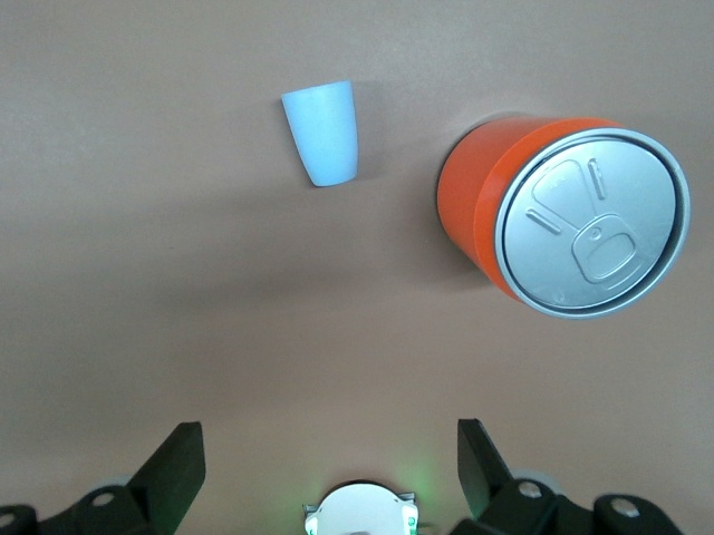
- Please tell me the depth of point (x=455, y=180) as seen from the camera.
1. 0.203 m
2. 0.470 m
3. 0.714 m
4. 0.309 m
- 2.
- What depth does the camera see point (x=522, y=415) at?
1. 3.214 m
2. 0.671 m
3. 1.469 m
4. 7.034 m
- 2.
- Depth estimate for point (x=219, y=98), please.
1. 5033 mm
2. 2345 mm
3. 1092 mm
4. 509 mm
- 4.
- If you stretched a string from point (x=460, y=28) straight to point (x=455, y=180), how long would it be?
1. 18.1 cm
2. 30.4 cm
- 1.
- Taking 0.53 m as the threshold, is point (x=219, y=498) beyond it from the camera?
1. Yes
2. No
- 1.
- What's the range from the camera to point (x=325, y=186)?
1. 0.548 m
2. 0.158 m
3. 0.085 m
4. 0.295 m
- 1.
